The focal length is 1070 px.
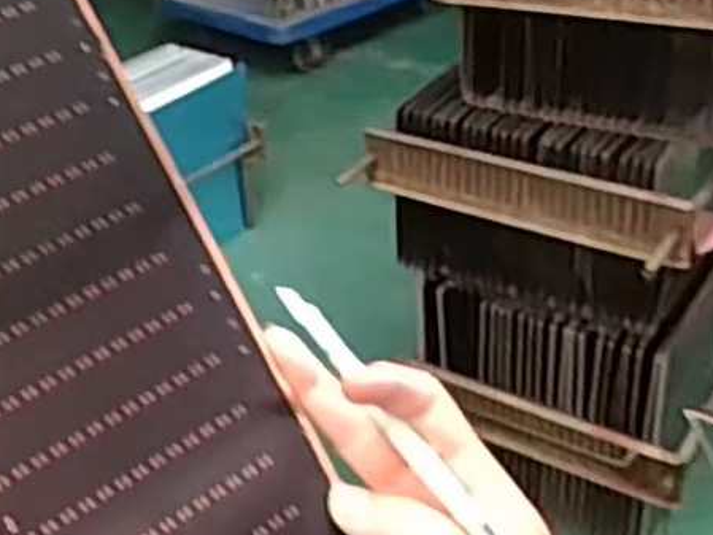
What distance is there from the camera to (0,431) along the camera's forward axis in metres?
0.33

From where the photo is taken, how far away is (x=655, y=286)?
4.411ft

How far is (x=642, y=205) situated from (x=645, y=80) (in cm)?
14.2

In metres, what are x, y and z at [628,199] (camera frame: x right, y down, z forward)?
(0.302, -0.080, 1.279)

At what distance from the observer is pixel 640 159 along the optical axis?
127.6 centimetres

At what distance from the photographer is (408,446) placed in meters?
0.39

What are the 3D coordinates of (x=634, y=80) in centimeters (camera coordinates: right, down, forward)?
(30.0, -20.9, 123.9)

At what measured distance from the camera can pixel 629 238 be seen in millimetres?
1310

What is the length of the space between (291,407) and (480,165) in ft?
3.33

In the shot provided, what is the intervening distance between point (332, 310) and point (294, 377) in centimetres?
189.8

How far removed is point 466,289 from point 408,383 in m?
1.13

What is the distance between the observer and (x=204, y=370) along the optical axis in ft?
1.22

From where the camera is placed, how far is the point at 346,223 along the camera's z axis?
2.28 metres

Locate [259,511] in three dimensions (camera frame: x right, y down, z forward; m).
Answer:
(-0.035, 0.084, 0.373)

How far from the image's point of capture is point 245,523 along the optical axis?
0.37m

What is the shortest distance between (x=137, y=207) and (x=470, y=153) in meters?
1.03

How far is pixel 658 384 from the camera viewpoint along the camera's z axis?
55.69 inches
